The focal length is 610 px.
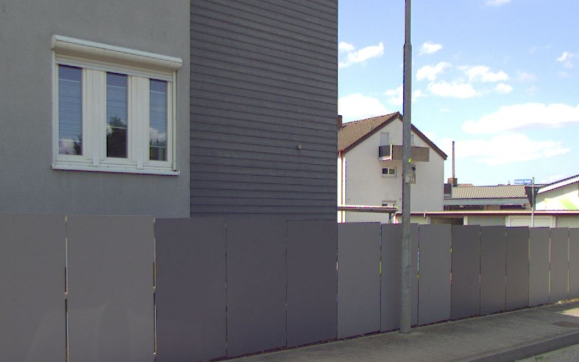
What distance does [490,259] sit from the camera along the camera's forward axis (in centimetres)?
1035

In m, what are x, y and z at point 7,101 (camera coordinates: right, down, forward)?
(-3.12, -0.85, 6.54)

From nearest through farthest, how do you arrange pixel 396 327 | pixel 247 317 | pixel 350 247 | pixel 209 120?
1. pixel 247 317
2. pixel 350 247
3. pixel 396 327
4. pixel 209 120

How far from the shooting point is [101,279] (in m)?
5.22

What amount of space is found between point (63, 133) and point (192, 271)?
2.52m

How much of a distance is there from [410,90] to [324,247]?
251cm

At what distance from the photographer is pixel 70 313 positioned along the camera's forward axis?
4.92 m

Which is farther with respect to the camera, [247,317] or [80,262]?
[247,317]

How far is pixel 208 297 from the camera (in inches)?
239

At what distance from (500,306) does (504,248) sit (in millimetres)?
941

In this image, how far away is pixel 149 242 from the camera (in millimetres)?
5626

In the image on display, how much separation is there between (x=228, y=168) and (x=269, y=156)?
3.19 feet

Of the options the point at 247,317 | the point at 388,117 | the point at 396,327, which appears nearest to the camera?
the point at 247,317

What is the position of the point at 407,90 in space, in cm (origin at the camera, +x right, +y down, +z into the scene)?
(155, -115, 850)

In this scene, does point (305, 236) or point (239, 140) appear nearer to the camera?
point (305, 236)

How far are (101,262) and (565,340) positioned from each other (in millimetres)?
6438

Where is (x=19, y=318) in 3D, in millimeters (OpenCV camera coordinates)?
(-2177, 1059, 4673)

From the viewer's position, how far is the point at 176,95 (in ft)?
26.8

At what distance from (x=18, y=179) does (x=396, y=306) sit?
16.8 ft

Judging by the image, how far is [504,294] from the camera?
35.1 ft

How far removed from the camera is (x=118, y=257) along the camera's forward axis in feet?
17.6

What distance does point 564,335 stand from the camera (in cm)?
859

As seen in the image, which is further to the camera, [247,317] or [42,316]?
[247,317]
